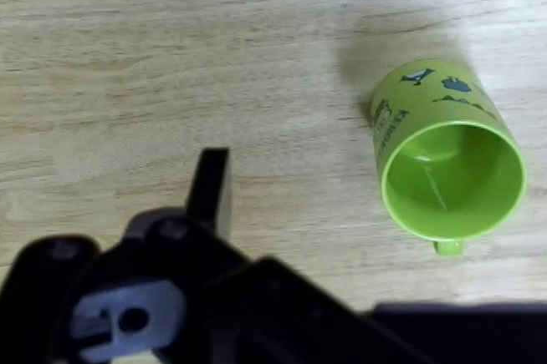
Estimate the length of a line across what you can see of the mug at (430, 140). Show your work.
Actual size ~ 12.2 cm
Edge pixels: (389, 72), (485, 233)
Size in pixels = sqrt((485 - 389)**2 + (233 - 72)**2) = 187 px
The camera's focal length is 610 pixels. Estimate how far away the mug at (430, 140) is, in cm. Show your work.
Depth = focal length * actual size / size in pixels = 610 * 12.2 / 187 = 39.8 cm
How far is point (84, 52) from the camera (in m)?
0.439
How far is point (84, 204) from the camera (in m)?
0.498
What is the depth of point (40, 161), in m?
0.482
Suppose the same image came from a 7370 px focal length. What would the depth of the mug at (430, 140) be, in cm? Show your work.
Depth = focal length * actual size / size in pixels = 7370 * 12.2 / 187 = 480.8 cm
